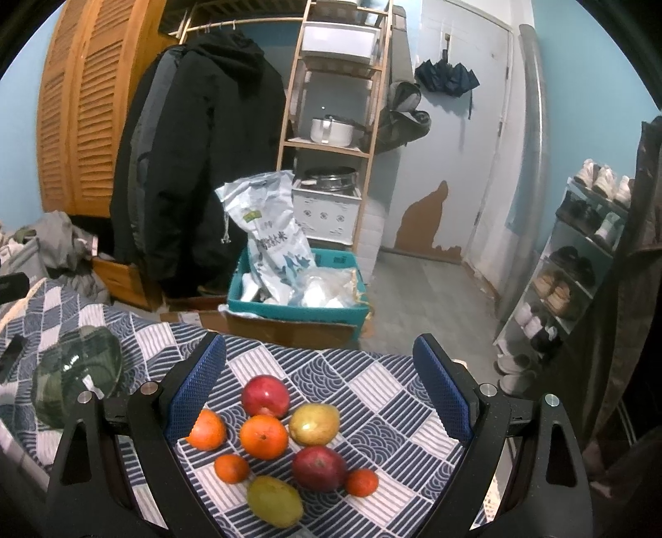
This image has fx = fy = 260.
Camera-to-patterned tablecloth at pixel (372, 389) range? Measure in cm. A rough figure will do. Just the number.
40
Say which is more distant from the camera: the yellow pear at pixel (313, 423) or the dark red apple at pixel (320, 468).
yellow pear
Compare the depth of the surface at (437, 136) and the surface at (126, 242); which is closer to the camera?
surface at (126, 242)
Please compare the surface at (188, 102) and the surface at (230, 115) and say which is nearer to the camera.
surface at (188, 102)
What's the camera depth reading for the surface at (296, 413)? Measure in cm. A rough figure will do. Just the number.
31
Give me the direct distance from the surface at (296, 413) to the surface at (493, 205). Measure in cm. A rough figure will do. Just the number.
177
